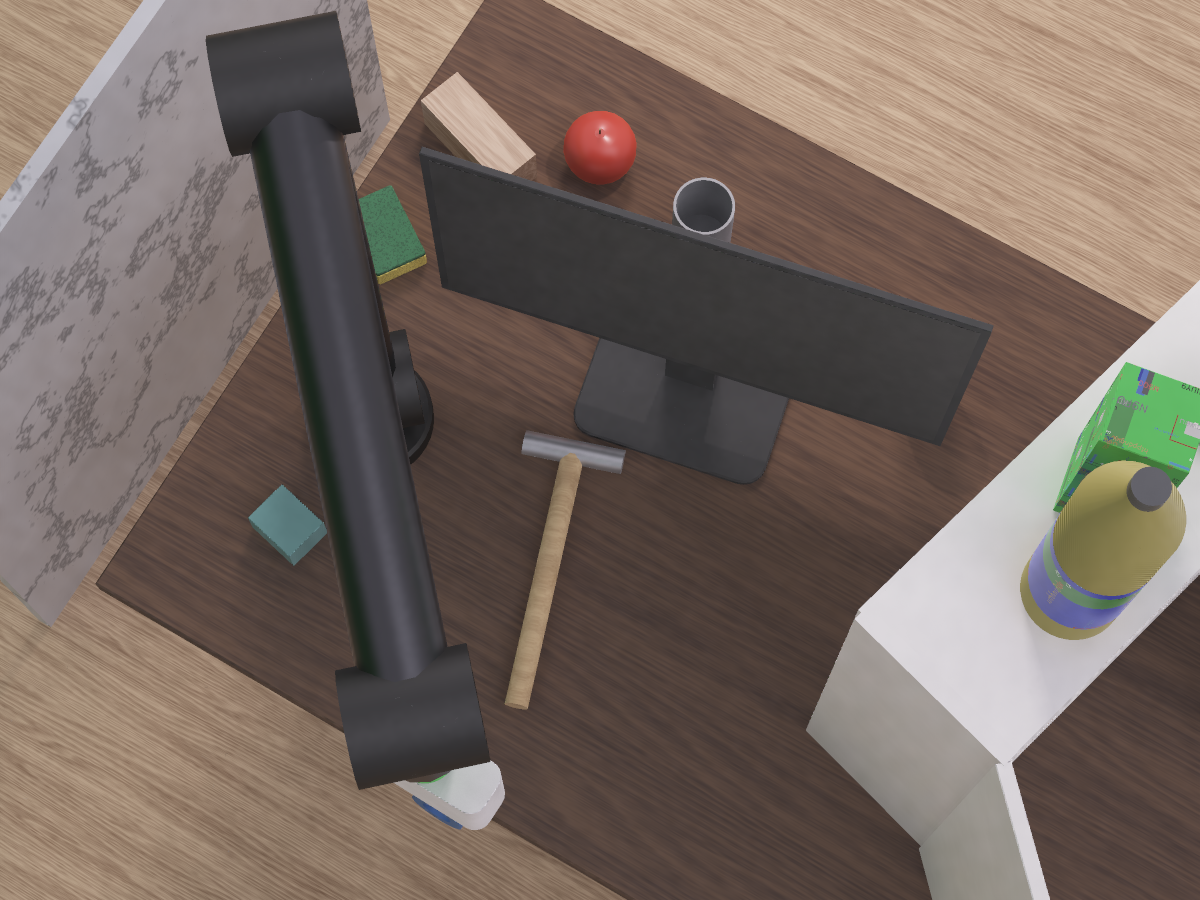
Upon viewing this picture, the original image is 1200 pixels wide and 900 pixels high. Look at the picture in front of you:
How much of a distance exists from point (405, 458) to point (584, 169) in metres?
0.762

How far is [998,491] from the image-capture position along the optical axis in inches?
81.60

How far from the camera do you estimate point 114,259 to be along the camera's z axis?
9.047ft

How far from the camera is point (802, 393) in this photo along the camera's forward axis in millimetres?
2505

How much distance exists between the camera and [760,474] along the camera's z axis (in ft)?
8.513

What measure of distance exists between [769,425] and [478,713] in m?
0.774

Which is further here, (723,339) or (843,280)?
(723,339)

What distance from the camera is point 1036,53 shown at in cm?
346.3

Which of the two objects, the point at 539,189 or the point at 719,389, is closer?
the point at 539,189

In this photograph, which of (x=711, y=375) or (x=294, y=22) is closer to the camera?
(x=294, y=22)

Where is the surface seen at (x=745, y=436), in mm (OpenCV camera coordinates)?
(159, -15, 2607)

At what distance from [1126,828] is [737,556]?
1.628ft

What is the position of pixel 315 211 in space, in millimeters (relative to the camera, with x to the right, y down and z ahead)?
(-233, -196, 1960)

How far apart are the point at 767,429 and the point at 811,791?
1.303 ft

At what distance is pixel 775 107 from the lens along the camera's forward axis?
3.437 meters

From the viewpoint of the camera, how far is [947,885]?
235.6 cm

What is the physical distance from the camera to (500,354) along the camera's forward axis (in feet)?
8.681
